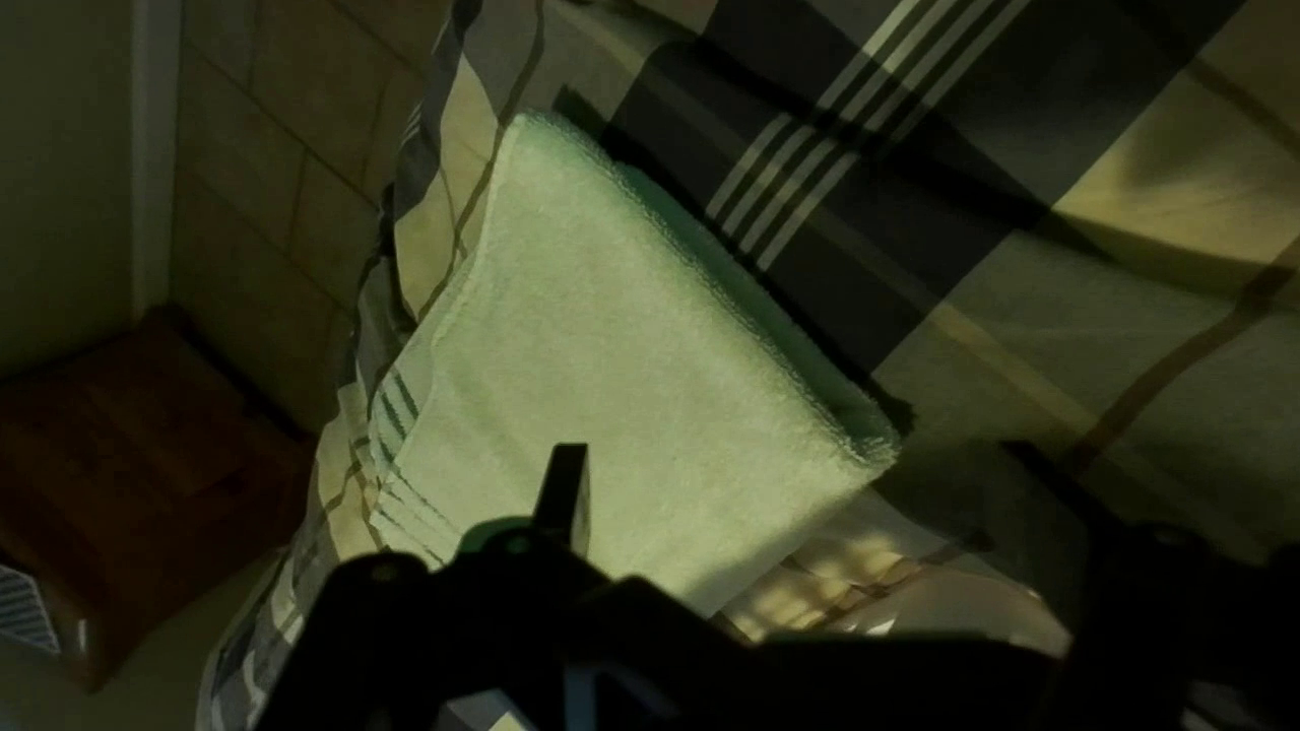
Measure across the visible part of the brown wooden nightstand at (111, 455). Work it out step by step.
Physical span ≈ 70.7 cm
Edge pixels: (44, 369), (212, 585)
Span in the image = √((212 − 44)² + (585 − 369)²) = 274 px
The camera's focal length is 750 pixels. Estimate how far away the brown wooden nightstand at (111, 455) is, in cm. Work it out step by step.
Depth = focal length × physical span ÷ span in the image = 750 × 70.7 ÷ 274 = 193.5 cm
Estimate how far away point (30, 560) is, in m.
1.656
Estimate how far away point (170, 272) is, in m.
2.082
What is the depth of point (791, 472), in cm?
31.7
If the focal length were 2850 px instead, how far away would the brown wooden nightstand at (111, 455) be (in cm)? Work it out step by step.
Depth = focal length × physical span ÷ span in the image = 2850 × 70.7 ÷ 274 = 735.4 cm
